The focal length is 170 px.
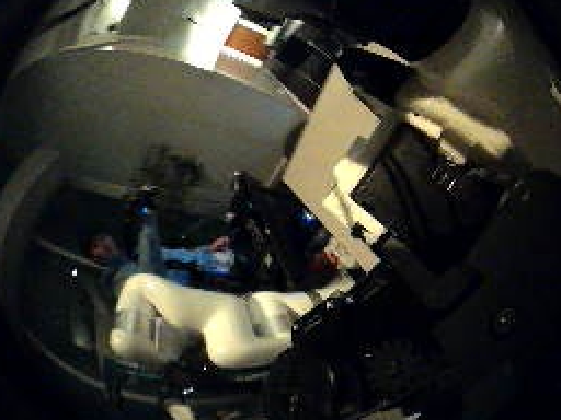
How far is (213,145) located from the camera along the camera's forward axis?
180.8 cm

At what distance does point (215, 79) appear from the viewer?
1.280m

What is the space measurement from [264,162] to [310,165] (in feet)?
5.023

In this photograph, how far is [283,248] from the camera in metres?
0.670

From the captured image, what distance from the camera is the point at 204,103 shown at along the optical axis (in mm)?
1431

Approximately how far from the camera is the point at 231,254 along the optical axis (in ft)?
3.542

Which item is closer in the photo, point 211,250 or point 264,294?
point 264,294

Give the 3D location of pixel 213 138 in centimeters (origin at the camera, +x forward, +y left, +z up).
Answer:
(174.6, 77.9, 81.3)

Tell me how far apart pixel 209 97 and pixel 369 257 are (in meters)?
1.879

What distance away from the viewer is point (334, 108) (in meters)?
0.643

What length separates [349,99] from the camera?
1.859 feet

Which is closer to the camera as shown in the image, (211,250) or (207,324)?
(207,324)

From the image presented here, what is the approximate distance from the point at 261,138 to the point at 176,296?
1.932 metres

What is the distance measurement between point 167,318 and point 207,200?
2.365 meters

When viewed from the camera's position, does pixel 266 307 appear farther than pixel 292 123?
No

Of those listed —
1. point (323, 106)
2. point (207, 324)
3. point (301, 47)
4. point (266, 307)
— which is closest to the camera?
point (207, 324)

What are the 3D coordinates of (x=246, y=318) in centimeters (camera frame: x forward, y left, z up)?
(28.8, 6.6, -21.1)

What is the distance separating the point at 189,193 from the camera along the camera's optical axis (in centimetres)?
222.1

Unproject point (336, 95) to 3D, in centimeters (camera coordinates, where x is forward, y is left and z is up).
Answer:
(63.8, -25.7, 52.8)

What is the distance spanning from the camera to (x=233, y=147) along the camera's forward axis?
1893 mm

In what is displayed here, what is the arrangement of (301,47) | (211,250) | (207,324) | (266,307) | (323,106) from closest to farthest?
(207,324) < (266,307) < (323,106) < (211,250) < (301,47)

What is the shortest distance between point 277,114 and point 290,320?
1914 millimetres

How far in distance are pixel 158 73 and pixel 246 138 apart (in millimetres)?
1224
